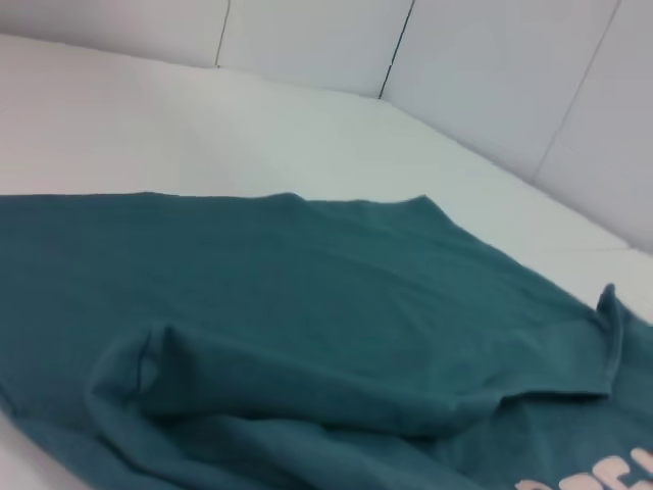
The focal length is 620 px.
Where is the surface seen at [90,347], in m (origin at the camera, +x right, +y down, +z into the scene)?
(-0.121, 0.052, 0.331)

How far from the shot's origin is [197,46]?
992mm

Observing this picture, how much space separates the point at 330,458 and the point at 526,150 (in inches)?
33.89

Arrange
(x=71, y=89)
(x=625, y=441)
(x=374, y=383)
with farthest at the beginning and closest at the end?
(x=71, y=89), (x=625, y=441), (x=374, y=383)

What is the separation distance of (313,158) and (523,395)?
0.433 m

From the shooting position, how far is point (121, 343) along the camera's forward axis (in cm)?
32.7

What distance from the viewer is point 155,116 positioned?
2.372 feet

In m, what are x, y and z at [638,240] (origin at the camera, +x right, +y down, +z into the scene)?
(0.462, -0.013, 0.913)

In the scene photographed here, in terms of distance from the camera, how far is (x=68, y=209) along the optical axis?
18.22 inches

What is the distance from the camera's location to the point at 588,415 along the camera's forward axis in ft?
1.423

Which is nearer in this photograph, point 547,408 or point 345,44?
point 547,408

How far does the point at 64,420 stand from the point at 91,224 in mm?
198

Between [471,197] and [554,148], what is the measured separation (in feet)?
0.832

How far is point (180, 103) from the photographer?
2.621 ft

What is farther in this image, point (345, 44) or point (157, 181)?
point (345, 44)

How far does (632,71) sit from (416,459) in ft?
2.610

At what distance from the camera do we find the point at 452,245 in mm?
649

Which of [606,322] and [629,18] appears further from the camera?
[629,18]

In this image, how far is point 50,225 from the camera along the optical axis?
1.426 ft

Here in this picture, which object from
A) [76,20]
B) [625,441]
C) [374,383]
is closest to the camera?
[374,383]

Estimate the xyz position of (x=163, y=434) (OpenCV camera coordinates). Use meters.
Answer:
(-0.074, 0.087, 0.295)

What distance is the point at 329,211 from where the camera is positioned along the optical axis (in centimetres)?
62.3

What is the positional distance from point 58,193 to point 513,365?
0.369 meters
